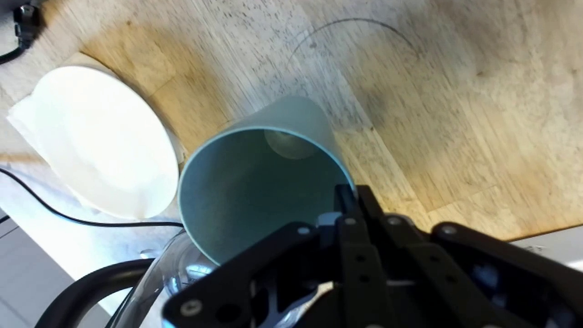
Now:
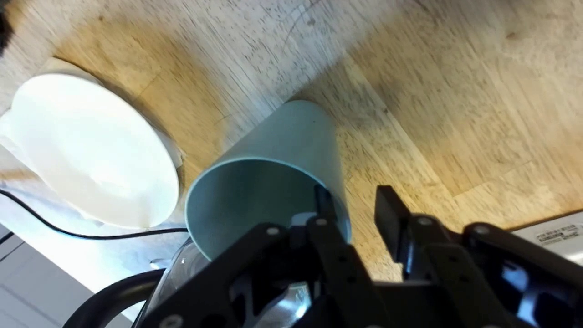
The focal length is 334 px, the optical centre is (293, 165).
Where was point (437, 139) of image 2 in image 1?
[415, 158]
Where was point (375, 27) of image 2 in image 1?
[367, 55]
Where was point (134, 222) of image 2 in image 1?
[130, 212]
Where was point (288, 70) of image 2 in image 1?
[290, 85]
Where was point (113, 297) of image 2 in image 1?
[103, 280]
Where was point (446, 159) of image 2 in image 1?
[422, 177]
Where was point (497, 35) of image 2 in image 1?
[468, 72]
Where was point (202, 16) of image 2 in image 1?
[218, 30]
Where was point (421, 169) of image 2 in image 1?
[399, 184]
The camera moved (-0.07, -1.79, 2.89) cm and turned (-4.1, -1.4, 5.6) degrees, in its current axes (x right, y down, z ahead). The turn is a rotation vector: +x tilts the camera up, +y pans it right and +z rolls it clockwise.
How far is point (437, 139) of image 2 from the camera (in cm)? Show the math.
Match in image 1: (415, 158)
Lens distortion: small
Without the rotation = (415, 158) rotated by (4.1, 1.4, -5.6) degrees = (423, 121)
Shift in y = 121 - 139 = -18 px
Pixels from centre = 121 - 165 = -44 px
Depth = (focal length * move down - pixels from centre * move ahead) / shift = (334 * (-1.79) - (-44) * 2.89) / (-18) = (-597.86 - (-127.16)) / (-18) = -470.7 / (-18) = 26.1 cm
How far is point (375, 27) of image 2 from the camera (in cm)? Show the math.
Match in image 1: (367, 55)
Lens distortion: small
Without the rotation = (367, 55) rotated by (4.1, 1.4, -5.6) degrees = (365, 20)
Shift in x = 365 - 375 = -10 px
Pixels from centre = 365 - 293 = 72 px
Depth = (focal length * move right - pixels from centre * move ahead) / shift = (334 * (-0.07) - 72 * 2.89) / (-10) = (-23.38 - 208.08) / (-10) = -231.46 / (-10) = 23.1 cm
